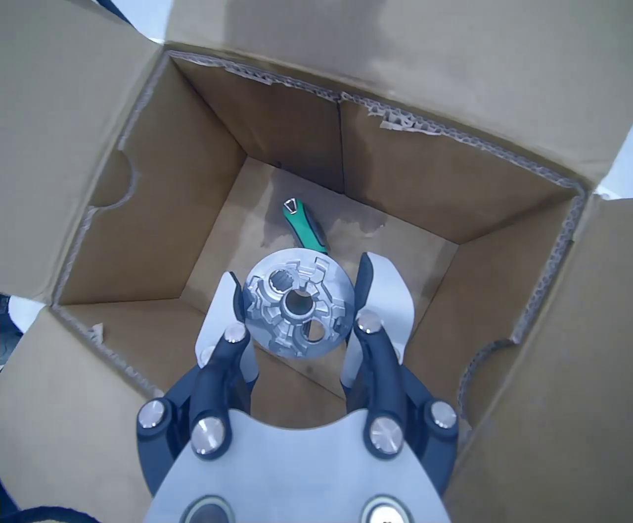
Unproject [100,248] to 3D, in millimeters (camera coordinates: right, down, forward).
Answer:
(-184, -13, 198)

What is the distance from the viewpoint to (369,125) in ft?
0.504

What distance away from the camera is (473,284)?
19.2cm

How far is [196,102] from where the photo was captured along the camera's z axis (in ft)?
0.709

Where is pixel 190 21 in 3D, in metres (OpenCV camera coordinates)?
(-0.089, -0.175, 0.154)

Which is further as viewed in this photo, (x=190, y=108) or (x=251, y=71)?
(x=190, y=108)

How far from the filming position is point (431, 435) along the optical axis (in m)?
0.062

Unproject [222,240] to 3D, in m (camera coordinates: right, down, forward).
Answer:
(-0.122, -0.029, 0.320)

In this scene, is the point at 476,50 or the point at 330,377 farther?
the point at 330,377

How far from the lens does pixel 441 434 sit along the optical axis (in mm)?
63

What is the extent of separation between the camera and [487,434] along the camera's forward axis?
0.115 meters

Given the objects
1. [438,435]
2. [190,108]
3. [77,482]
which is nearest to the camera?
[438,435]

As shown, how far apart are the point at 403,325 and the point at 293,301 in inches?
1.83

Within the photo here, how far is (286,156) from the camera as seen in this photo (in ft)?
0.880

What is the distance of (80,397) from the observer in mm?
152

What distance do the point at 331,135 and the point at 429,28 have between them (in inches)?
3.56

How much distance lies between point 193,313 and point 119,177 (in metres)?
0.176

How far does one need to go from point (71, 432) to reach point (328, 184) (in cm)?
30.7

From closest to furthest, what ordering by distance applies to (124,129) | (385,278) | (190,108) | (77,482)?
(385,278) < (77,482) < (124,129) < (190,108)

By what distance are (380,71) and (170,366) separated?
0.253m

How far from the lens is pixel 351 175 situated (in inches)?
9.24

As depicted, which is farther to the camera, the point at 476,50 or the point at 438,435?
the point at 476,50

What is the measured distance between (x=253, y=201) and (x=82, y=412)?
0.255 m
